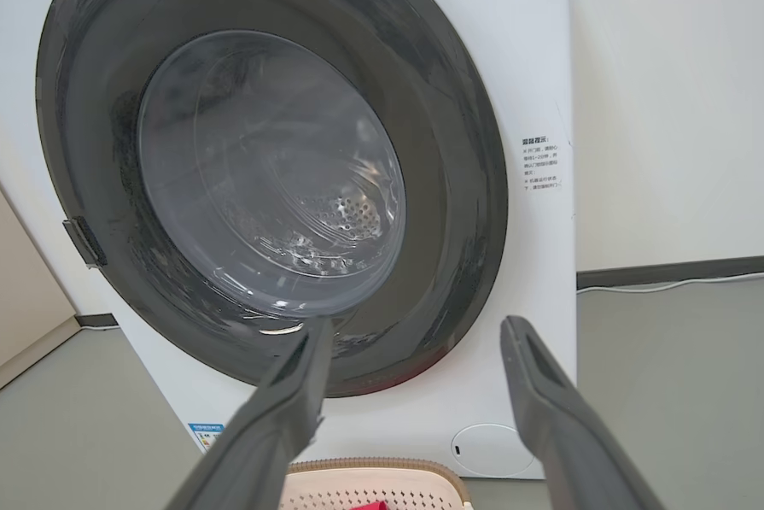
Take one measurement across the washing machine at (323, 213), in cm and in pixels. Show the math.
True size: about 55.3 cm
Edges: (56, 213), (573, 213)
Size in the image = 573 - 56 = 517 px
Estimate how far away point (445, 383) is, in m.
0.509
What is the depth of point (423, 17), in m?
0.296
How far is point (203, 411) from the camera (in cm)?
62.8
